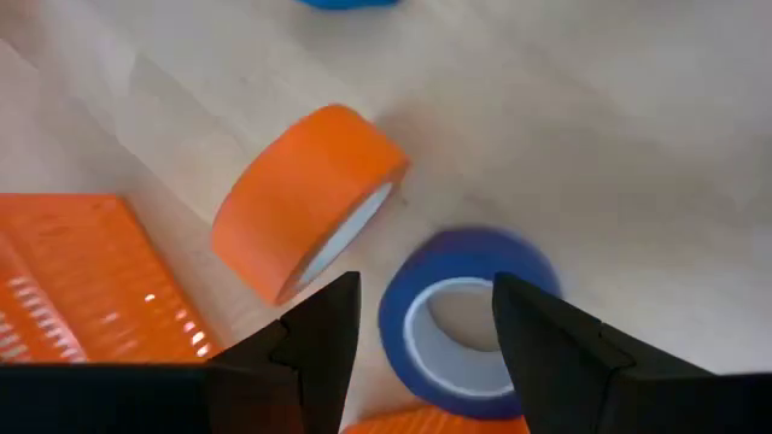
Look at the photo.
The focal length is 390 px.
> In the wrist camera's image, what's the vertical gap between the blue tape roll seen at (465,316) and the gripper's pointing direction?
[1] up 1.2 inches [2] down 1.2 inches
2
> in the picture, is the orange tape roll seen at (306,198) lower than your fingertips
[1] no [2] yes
1
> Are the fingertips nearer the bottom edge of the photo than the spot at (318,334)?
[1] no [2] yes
1
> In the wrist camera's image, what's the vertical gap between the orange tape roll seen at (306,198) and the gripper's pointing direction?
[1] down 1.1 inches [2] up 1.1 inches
2
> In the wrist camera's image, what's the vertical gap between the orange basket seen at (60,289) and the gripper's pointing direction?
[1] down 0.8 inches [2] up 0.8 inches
1
